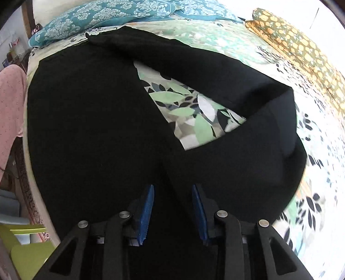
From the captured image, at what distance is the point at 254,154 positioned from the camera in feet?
0.481

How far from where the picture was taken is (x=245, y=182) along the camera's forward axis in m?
0.126

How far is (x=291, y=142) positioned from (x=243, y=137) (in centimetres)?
11.1

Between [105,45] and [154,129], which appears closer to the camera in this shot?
[154,129]

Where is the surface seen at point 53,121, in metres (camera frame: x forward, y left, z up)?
(0.136, 0.157, 0.029)

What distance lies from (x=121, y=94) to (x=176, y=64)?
0.103 metres

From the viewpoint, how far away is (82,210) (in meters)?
0.091

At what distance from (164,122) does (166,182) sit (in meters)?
0.081

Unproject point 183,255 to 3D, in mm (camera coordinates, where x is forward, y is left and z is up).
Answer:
(86, -10, -94)

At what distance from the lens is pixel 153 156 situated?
0.139 m

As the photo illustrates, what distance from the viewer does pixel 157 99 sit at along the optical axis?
0.202 meters

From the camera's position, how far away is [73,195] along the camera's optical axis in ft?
0.317

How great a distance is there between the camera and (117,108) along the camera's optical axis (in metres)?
0.165

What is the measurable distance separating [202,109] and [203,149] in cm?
8.7

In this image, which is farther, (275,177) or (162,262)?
(275,177)

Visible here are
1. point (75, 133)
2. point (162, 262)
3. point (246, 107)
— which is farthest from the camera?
point (246, 107)

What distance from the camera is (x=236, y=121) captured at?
20.8 cm

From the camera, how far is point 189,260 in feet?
0.273

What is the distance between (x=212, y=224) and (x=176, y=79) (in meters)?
0.227

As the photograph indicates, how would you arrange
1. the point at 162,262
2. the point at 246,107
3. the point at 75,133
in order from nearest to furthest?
the point at 162,262 → the point at 75,133 → the point at 246,107

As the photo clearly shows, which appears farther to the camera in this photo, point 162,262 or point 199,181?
point 199,181

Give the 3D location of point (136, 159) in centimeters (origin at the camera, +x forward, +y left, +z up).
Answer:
(13.2, 3.5, -1.8)

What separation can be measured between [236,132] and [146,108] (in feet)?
0.388
